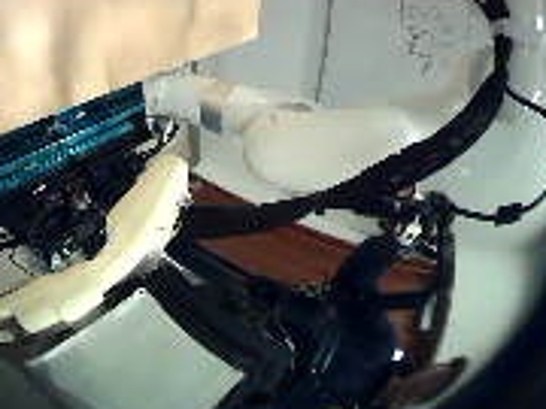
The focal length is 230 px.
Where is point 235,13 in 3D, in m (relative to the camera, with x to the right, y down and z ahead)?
(-0.069, -0.443, 0.419)

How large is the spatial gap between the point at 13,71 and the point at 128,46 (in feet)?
0.561

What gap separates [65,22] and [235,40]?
0.448 metres

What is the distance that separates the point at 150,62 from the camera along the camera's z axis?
0.924 feet

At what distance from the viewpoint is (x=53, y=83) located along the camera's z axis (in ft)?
0.548

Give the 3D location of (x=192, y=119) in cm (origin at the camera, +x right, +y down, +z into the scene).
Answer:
(-13.7, -13.9, 37.1)

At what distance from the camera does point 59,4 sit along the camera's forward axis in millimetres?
107

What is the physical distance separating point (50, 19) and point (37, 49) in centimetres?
4.0

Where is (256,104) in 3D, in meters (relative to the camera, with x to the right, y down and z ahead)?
(-0.021, -0.144, 0.328)

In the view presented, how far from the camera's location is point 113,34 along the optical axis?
195 mm

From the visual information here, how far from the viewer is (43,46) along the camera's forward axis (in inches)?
5.05

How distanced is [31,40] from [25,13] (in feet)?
0.109

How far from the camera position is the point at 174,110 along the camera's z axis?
0.372m

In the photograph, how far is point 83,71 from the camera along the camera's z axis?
0.631ft

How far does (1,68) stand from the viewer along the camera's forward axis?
10.3 cm

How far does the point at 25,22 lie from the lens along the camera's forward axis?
0.092 meters
